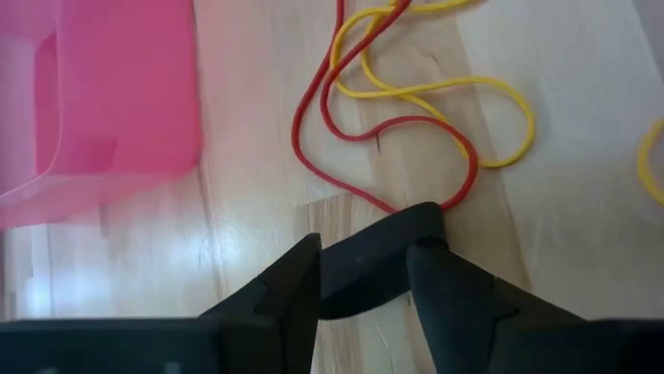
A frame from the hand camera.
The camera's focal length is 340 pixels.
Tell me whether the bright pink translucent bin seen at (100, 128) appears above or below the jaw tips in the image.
above
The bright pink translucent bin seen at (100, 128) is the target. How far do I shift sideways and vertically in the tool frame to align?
4.1 inches left, 1.3 inches up
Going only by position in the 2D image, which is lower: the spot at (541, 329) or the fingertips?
the spot at (541, 329)
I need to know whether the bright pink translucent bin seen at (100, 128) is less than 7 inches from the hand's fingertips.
yep
